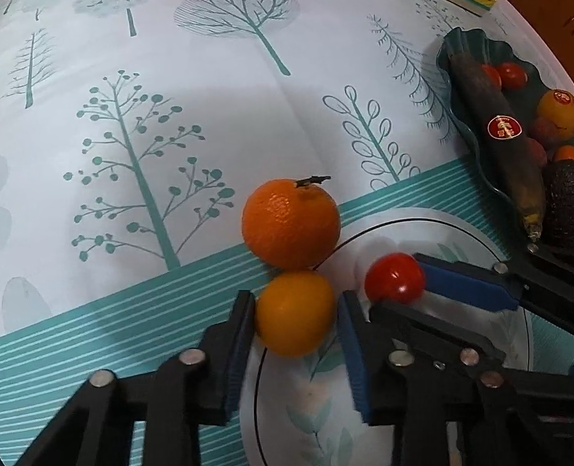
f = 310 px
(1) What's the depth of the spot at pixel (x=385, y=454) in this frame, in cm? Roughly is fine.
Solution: Its depth is about 12 centimetres.
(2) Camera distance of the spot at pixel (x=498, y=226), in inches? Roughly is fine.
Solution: The depth is 7 inches.
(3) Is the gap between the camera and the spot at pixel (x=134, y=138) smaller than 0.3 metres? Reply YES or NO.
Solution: YES
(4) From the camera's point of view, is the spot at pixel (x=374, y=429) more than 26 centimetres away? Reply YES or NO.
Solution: NO
